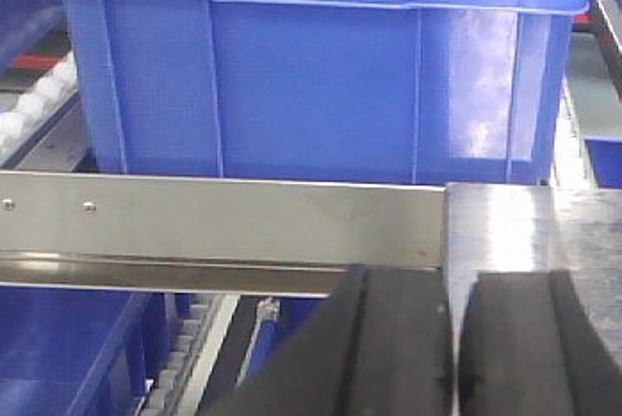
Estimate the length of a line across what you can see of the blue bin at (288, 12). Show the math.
True size ≈ 31.8 cm
Endpoints: (67, 4), (569, 23)
Size in pixels = √((569 − 67)² + (23 − 4)²) = 502 px
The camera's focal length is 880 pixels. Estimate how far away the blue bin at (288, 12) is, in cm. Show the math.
Depth = focal length × true size / size in pixels = 880 × 31.8 / 502 = 55.7 cm
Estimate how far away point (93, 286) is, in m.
0.66
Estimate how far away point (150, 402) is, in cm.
122.3
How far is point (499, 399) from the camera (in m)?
0.09
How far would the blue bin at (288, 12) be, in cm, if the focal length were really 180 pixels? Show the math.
Depth = focal length × true size / size in pixels = 180 × 31.8 / 502 = 11.4 cm
